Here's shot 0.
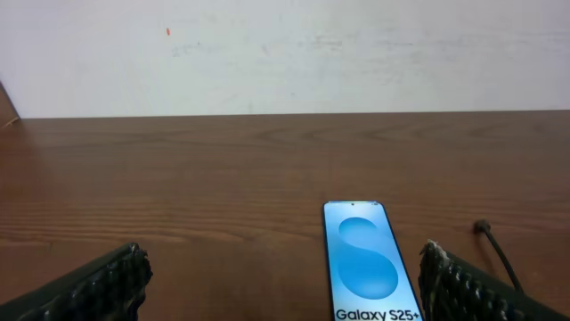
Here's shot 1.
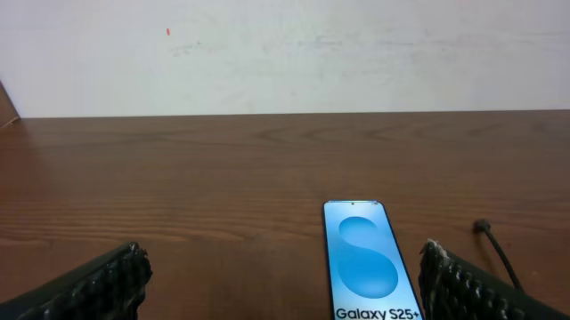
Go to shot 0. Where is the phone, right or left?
right
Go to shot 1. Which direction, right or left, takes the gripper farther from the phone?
left
